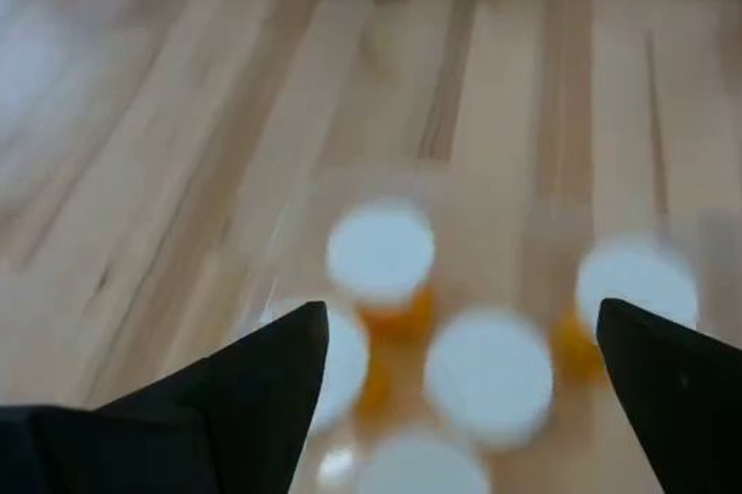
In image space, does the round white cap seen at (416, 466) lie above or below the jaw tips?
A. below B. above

A

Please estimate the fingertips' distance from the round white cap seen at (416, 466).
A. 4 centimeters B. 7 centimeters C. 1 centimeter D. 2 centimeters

B

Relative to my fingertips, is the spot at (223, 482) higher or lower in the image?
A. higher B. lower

B

